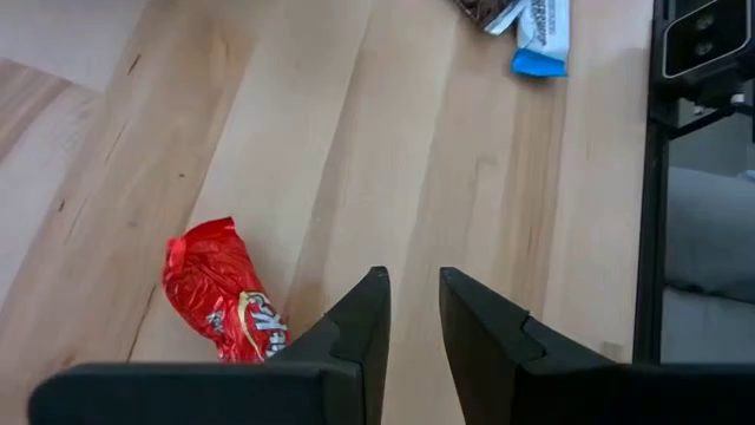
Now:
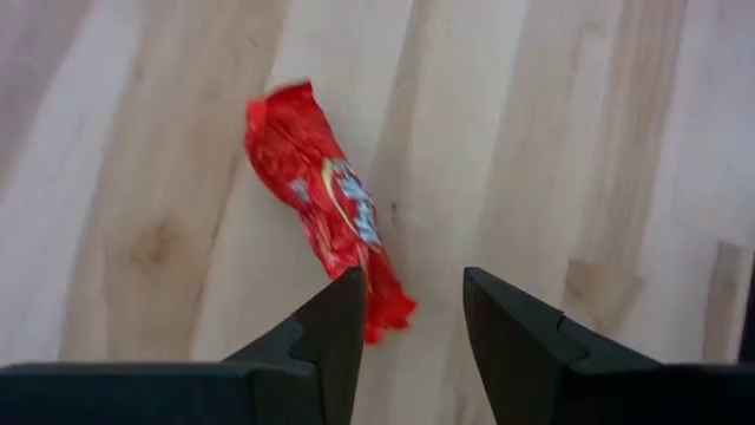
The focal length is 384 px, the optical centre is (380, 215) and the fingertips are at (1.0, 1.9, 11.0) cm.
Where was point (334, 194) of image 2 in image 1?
[247, 326]
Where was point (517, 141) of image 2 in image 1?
[424, 260]
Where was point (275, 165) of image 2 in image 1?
[192, 299]
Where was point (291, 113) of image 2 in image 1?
[211, 249]
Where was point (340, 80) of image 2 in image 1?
[261, 211]
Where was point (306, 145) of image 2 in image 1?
[223, 278]
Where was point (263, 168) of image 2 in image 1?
[180, 301]
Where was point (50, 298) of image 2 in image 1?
out of view
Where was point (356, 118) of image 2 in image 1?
[275, 244]
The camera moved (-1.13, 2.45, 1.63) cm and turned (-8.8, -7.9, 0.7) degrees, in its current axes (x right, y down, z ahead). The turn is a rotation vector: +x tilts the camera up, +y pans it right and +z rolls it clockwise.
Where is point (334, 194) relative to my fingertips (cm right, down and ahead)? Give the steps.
In image 1: (247, 326)
Lens distortion: small
Corrected for the turn = (247, 326) rotated by (8.8, 7.9, -0.7) degrees = (308, 263)
Shift in y = 263 - 194 = 69 px
Pixels from centre = 263 - 215 = 48 px
Depth = (focal length * move down - pixels from centre * move ahead) / shift = (384 * 2.45 - 48 * 1.63) / 69 = (940.8 - 78.24) / 69 = 862.56 / 69 = 12.5 cm
Right of the camera = (x - centre x) * depth / focal length = (334 - 380) * 12.5 / 384 = -1.5 cm
Down from the camera = (y - centre y) * depth / focal length = (194 - 215) * 12.5 / 384 = -0.7 cm
From the fingertips = (right, down, depth) - fingertips = (-1.5, -0.7, 12.5) - (1.0, 1.9, 11.0) = (-2.5, -2.6, 1.5) cm
Between the fingers? no
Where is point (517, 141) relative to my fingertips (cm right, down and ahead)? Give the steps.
In image 1: (424, 260)
Lens distortion: small
Corrected for the turn = (424, 260) rotated by (8.8, 7.9, -0.7) degrees = (479, 200)
Shift in y = 200 - 141 = 59 px
Pixels from centre = 200 - 215 = -15 px
Depth = (focal length * move down - pixels from centre * move ahead) / shift = (384 * 2.45 - (-15) * 1.63) / 59 = (940.8 - (-24.45)) / 59 = 965.25 / 59 = 16.4 cm
Right of the camera = (x - centre x) * depth / focal length = (517 - 380) * 16.4 / 384 = 5.9 cm
Down from the camera = (y - centre y) * depth / focal length = (141 - 215) * 16.4 / 384 = -3.2 cm
From the fingertips = (right, down, depth) - fingertips = (5.9, -3.2, 16.4) - (1.0, 1.9, 11.0) = (4.9, -5.1, 5.4) cm
Between the fingers? no
